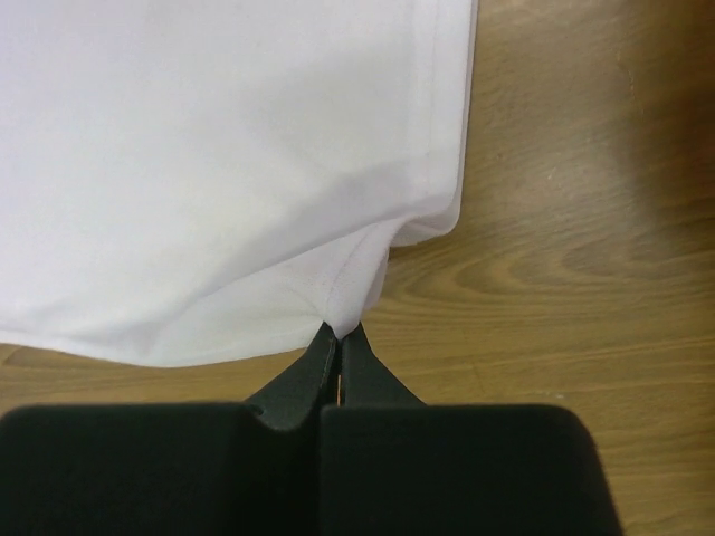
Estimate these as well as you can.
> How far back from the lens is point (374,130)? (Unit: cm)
~16.0 cm
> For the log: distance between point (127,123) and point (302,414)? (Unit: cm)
~15.6 cm
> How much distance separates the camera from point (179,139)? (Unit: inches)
~6.8 in
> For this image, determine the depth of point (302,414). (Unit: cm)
~7.3 cm
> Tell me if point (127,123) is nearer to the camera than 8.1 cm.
no
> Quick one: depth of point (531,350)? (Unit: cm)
~18.9 cm
